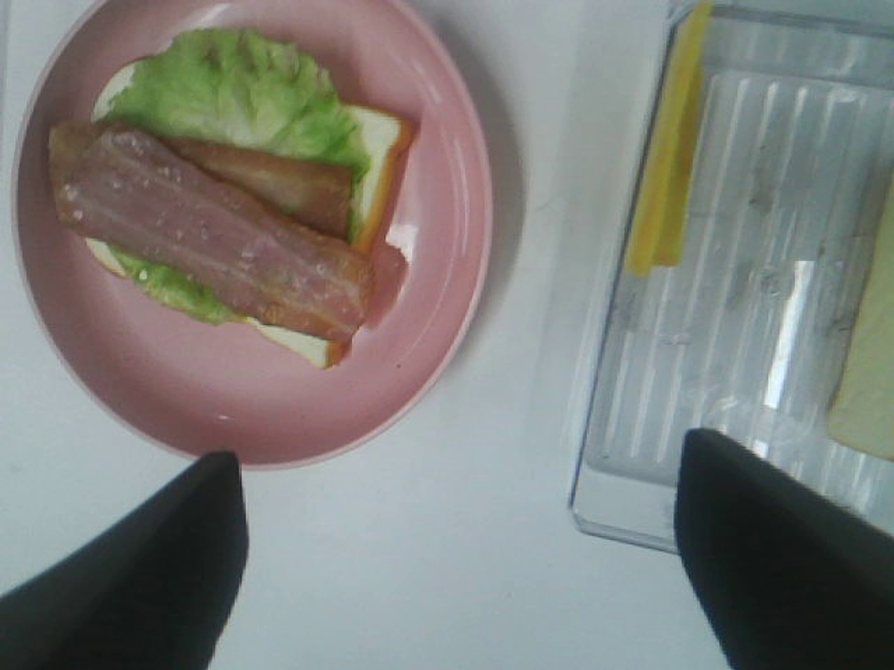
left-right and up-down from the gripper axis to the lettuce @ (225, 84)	Left by 3.3 inches / up by 2.2 inches
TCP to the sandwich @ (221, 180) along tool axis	7.2 inches
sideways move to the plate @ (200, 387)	Left by 4.3 inches
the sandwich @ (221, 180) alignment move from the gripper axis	Left by 3.4 inches / up by 0.8 inches
